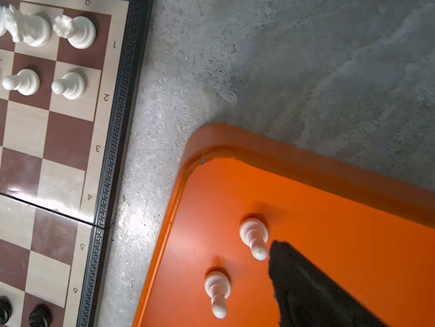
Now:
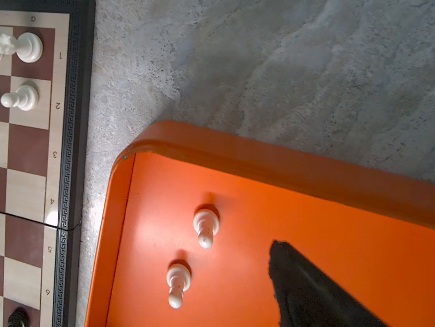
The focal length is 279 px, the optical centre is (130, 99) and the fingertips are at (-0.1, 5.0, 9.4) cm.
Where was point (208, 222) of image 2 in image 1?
[259, 232]
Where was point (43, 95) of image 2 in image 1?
[91, 85]
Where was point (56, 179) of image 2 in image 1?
[97, 175]
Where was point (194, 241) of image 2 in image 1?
[240, 250]
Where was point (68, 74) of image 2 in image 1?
[122, 66]
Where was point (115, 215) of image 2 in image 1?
[170, 219]
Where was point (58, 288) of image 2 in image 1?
[87, 288]
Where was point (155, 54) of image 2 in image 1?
[214, 53]
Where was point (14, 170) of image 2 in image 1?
[50, 160]
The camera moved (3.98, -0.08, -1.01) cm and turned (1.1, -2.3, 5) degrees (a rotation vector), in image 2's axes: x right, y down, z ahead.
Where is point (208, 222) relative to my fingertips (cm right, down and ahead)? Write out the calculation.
In image 1: (259, 232)
Lens distortion: small
With the camera's turn undone = (259, 232) rotated by (-1.1, 2.3, -5) degrees = (286, 229)
Shift in x = 286 − 208 = 78 px
Pixels from centre = 286 − 130 = 156 px
Depth = (focal length × move right − pixels from centre × move ahead) ÷ shift = (279 × 3.98 − 156 × (-1.01)) ÷ 78 = (1110.42 − (-157.56)) ÷ 78 = 1267.98 ÷ 78 = 16.3 cm
Right of the camera ≈ 4.6 cm
Down from the camera ≈ 6.7 cm
Offset = (right, down, depth) − fingertips = (4.6, 6.7, 16.3) − (-0.1, 5.0, 9.4) = (4.7, 1.7, 6.9) cm
If I closed now, would that point be between the fingertips? no
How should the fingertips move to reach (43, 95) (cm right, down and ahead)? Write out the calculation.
In image 1: (91, 85)
Lens distortion: small
With the camera's turn undone = (91, 85) rotated by (-1.1, 2.3, -5) degrees = (102, 93)
Shift in x = 102 − 43 = 59 px
Pixels from centre = 102 − 130 = -28 px
Depth = (focal length × move right − pixels from centre × move ahead) ÷ shift = (279 × 3.98 − (-28) × (-1.01)) ÷ 59 = (1110.42 − 28.28) ÷ 59 = 1082.14 ÷ 59 = 18.3 cm
Right of the camera = (x − centre x) × depth ÷ focal length = (43 − 130) × 18.3 ÷ 279 = -5.7 cm
Down from the camera = (y − centre y) × depth ÷ focal length = (95 − 99) × 18.3 ÷ 279 = -0.3 cm
Offset = (right, down, depth) − fingertips = (-5.7, -0.3, 18.3) − (-0.1, 5.0, 9.4) = (-5.6, -5.3, 8.9) cm
If I closed now, would that point be between the fingertips? no
